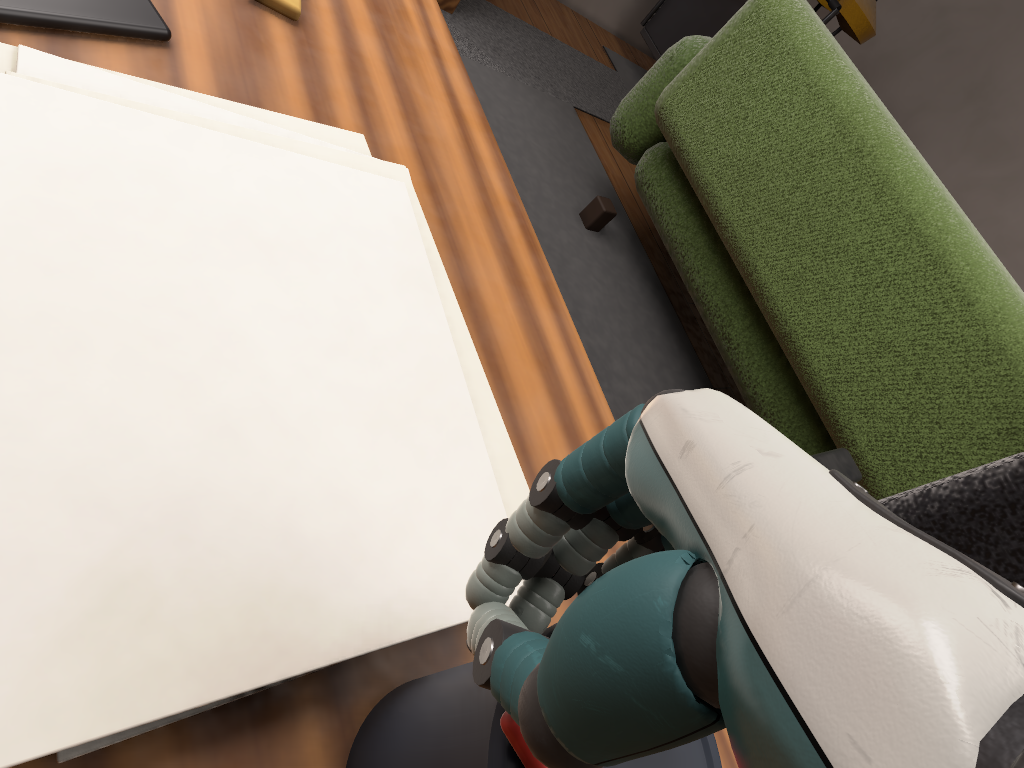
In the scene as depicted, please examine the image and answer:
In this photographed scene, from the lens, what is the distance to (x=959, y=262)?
128.7cm

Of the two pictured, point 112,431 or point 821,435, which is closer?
point 112,431

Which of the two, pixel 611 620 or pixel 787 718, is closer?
pixel 787 718

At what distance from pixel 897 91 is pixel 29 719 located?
16.490 feet

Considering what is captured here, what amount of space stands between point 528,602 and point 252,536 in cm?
13.2

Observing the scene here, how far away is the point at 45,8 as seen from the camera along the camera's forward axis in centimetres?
33.4

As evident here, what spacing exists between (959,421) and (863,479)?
0.811 feet

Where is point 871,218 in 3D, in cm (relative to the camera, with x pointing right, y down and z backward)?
(86.4, -39.8, -140.6)

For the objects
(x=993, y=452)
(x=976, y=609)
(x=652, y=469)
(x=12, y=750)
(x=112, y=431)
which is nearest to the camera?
(x=976, y=609)

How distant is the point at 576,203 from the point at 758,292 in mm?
905

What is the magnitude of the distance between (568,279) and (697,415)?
1900mm

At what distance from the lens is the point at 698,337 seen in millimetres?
2388

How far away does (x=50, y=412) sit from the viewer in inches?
8.91

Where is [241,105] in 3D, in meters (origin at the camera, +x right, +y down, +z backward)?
(-0.177, -0.182, -0.382)

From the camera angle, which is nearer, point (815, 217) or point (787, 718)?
point (787, 718)

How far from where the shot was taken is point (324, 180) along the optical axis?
0.38 meters

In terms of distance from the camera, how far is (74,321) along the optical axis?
24.7 centimetres

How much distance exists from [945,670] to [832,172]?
1.69 m

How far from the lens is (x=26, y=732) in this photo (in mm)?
182

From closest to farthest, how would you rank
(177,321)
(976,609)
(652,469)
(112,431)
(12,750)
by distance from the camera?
1. (976,609)
2. (652,469)
3. (12,750)
4. (112,431)
5. (177,321)

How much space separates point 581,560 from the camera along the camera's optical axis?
185 millimetres

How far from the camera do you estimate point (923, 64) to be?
3.78 m

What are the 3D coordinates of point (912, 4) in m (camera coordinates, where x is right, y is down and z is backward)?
(2.612, -2.475, -3.814)
